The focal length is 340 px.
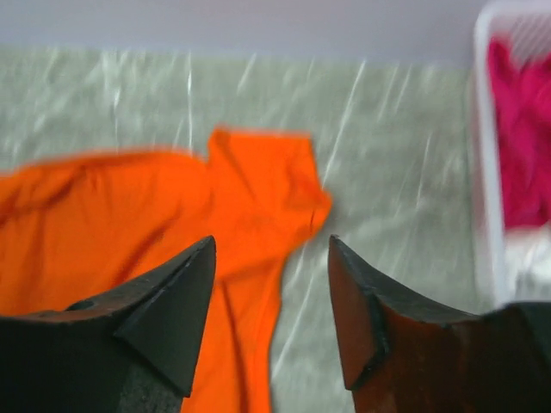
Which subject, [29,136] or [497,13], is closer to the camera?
[497,13]

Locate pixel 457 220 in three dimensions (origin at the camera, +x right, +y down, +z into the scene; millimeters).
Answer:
(214, 19, 411)

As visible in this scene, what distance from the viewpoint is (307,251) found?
0.41 metres

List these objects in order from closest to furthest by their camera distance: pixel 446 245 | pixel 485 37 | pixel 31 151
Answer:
pixel 485 37 < pixel 446 245 < pixel 31 151

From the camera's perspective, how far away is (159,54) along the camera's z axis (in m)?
0.47

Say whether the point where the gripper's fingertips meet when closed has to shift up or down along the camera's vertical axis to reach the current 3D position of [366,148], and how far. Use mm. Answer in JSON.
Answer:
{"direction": "up", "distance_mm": 91}

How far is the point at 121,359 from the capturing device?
0.07m

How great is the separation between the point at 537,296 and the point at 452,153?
188 millimetres

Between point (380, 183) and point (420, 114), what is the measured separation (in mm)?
111

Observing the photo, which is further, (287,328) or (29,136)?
(29,136)

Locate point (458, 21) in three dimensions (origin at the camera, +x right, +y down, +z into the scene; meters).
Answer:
(0.204, -0.213, 0.387)

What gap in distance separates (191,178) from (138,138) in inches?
3.76

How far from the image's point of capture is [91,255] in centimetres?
40.3

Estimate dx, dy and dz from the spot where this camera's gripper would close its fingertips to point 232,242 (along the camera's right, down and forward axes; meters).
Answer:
(-0.052, 0.025, 0.247)

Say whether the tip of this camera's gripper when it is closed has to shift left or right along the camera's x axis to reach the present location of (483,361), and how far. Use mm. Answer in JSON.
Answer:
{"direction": "right", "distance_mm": 29}

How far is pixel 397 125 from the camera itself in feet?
1.44

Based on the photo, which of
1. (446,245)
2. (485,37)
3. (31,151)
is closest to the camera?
(485,37)

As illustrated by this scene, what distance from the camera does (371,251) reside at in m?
0.40

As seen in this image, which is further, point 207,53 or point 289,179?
point 207,53

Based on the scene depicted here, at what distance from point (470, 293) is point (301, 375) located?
0.22 metres

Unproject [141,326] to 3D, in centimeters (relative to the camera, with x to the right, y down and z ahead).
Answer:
(-3.1, 2.7, 7.4)

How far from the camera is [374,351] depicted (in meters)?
0.07

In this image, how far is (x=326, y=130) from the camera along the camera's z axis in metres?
0.44

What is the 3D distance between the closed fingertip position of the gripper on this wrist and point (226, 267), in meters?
0.25

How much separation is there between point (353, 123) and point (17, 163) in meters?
0.44

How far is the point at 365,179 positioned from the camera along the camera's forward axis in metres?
0.42

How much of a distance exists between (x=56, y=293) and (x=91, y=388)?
412mm
